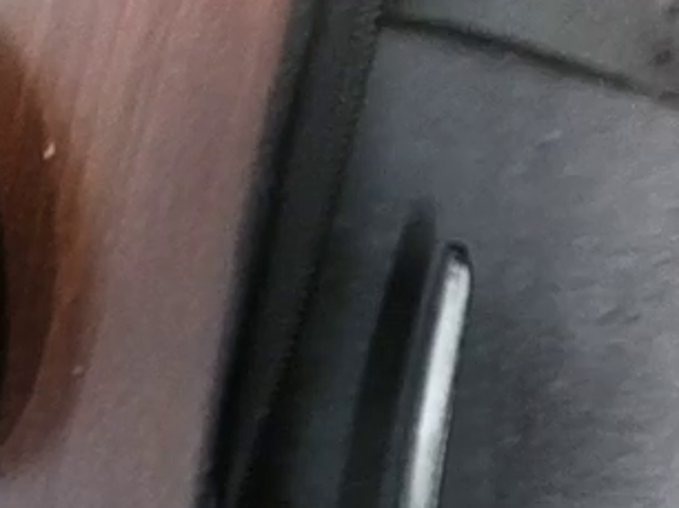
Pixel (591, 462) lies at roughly 0.119 metres from the camera.
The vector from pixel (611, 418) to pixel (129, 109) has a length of 0.121 metres.
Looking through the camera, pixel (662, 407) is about 0.117 metres away.
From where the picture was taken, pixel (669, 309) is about 0.114 metres away.
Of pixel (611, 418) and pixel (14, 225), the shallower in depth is pixel (611, 418).
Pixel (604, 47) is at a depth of 0.108 metres.
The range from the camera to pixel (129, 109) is 0.166 metres.
